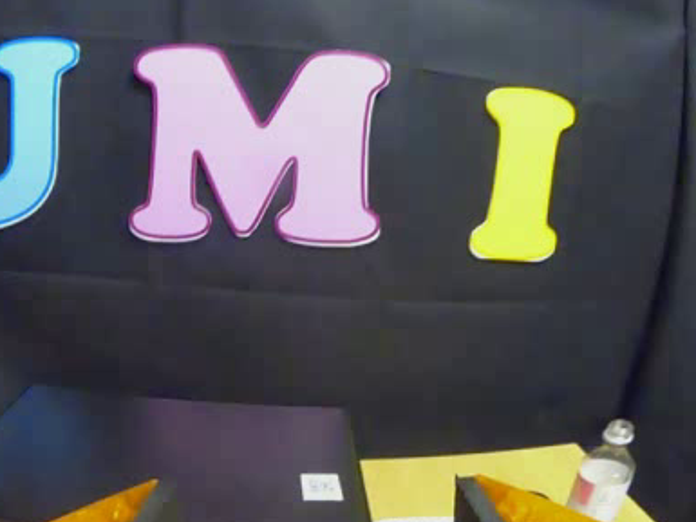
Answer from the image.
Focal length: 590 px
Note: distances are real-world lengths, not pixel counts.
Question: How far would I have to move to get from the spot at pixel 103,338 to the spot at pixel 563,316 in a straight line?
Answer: 806 millimetres

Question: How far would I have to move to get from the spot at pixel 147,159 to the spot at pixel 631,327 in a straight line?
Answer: 978 millimetres

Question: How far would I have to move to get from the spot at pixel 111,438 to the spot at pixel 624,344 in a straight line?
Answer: 1010 millimetres

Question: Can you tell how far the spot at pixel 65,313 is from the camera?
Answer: 843 millimetres

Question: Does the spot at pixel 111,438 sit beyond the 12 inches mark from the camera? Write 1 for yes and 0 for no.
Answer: 1

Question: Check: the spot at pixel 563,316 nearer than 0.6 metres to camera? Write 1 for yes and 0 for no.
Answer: 0

